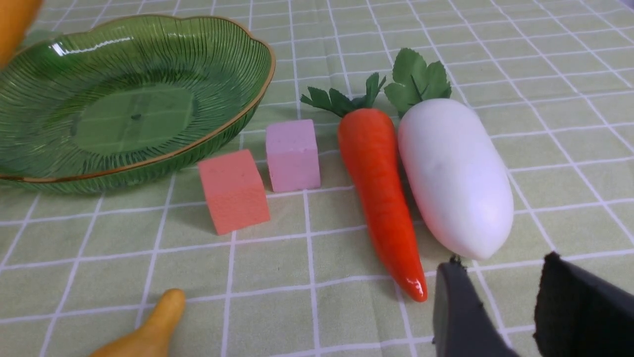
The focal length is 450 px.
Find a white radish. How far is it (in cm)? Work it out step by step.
Pixel: (449, 156)
Edges: (413, 193), (504, 163)
Apparent size = sqrt((504 - 413)^2 + (193 - 163)^2) = 96 px
True size ≈ 6.0 cm
Distance from the camera = focal length * true size / apparent size = 450 * 6.0 / 96 = 28.1 cm
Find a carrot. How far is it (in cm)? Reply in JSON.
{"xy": [366, 132], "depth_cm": 32.9}
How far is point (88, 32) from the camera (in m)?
0.446
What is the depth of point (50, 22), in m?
0.579
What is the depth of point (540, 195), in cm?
32.8
